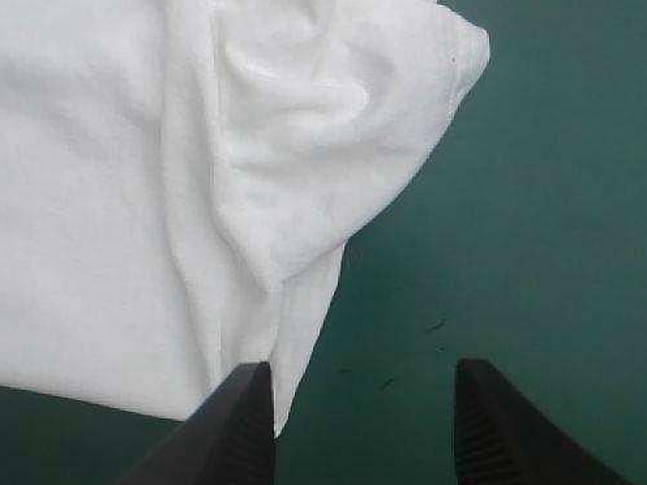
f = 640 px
[request] How far back from the lens is the spot at 514,257?
[reply] 27.1 centimeters
[request] Need depth of the spot at 309,363 from the camera.
[reply] 27.4 centimeters
[request] depth of the spot at 191,254
[reply] 25.9 centimeters
[request] Estimate how far the spot at 514,257 lies from the spot at 291,244 in the physical scene.
[reply] 9.7 centimeters
[request] Estimate depth: the spot at 116,155.
[reply] 26.2 centimeters
[request] how far is it the spot at 149,223 to the spot at 309,363
[reply] 8.8 centimeters
